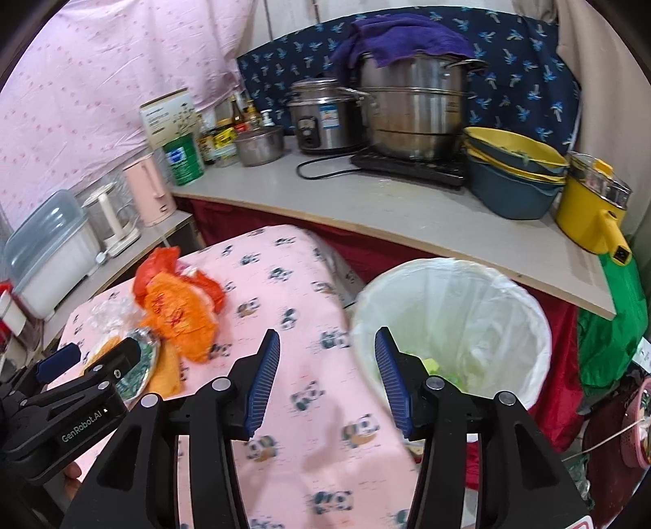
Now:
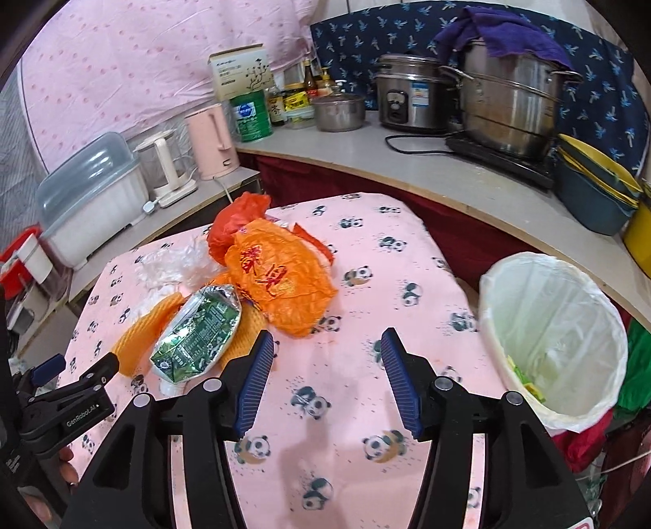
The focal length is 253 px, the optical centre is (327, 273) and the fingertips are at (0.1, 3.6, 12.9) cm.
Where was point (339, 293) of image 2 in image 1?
[229, 324]
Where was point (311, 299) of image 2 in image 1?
[202, 332]
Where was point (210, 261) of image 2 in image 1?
[139, 308]
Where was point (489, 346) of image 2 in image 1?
[357, 360]
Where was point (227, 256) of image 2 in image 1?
[145, 304]
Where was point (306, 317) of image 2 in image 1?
[200, 347]
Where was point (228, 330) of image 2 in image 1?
[148, 362]
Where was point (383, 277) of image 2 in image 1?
[268, 306]
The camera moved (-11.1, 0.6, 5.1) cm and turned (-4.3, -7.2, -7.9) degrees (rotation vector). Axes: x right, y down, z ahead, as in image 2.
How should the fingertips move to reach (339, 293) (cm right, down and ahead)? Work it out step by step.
Same point in image 1: (229, 324)
Lens distortion: too large to triangulate
Estimated depth ≈ 29.7 cm
Right of the camera = (x − centre x) × depth ÷ focal length = (339 − 327) × 29.7 ÷ 253 = 1.4 cm
Down from the camera = (y − centre y) × depth ÷ focal length = (293 − 273) × 29.7 ÷ 253 = 2.3 cm
Offset = (right, down, depth) − fingertips = (1.4, 2.3, 29.7) − (0.1, 3.6, 12.9) = (1.3, -1.3, 16.8) cm
Would the fingertips close on that exact spot? no
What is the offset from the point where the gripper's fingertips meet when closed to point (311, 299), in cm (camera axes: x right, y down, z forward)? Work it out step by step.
Same point in image 1: (202, 332)
Lens distortion: too large to triangulate
Estimated depth ≈ 25.1 cm
Right of the camera = (x − centre x) × depth ÷ focal length = (311 − 327) × 25.1 ÷ 253 = -1.6 cm
Down from the camera = (y − centre y) × depth ÷ focal length = (299 − 273) × 25.1 ÷ 253 = 2.6 cm
Offset = (right, down, depth) − fingertips = (-1.6, 2.6, 25.1) − (0.1, 3.6, 12.9) = (-1.7, -1.0, 12.2) cm
Would the fingertips close on that exact spot? no
